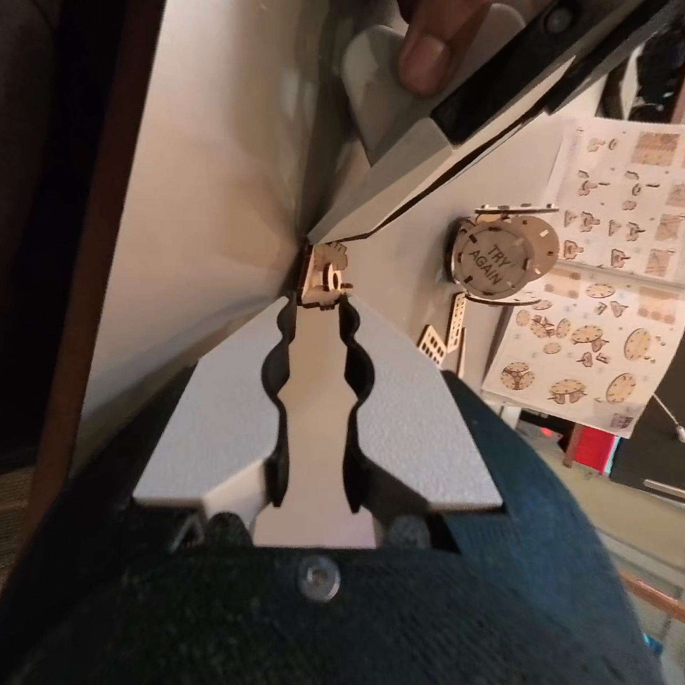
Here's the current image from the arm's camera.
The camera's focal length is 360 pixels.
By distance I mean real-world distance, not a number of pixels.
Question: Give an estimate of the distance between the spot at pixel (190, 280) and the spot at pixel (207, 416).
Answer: Approx. 6.4cm

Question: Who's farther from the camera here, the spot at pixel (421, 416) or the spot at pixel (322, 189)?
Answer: The spot at pixel (322, 189)

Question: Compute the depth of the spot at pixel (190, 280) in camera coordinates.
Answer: Approx. 12.4cm

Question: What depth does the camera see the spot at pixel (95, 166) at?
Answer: Approx. 11.0cm

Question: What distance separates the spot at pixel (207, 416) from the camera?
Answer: Approx. 7.8cm

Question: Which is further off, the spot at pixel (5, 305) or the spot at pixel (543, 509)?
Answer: The spot at pixel (5, 305)

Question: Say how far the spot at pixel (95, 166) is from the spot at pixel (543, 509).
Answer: Approx. 15.0cm

